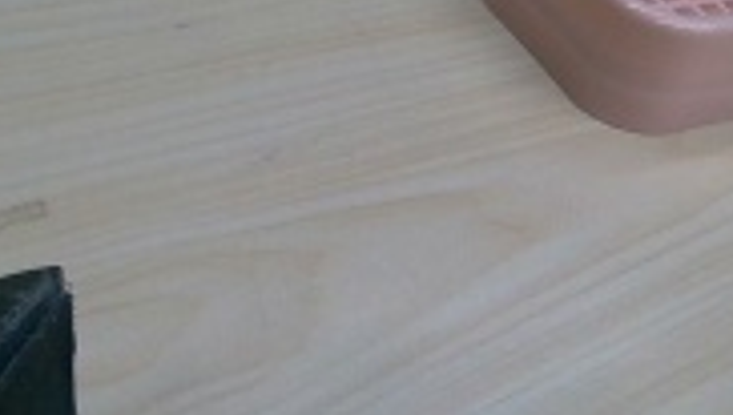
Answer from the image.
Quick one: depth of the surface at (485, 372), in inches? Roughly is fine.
Approximately 7 inches.
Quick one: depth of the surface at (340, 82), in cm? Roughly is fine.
Approximately 25 centimetres.
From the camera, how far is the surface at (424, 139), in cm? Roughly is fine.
Approximately 24 centimetres.
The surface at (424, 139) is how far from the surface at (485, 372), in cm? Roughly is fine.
Approximately 7 centimetres.
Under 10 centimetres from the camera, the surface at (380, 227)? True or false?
False.
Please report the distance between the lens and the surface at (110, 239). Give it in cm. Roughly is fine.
Approximately 19 centimetres.
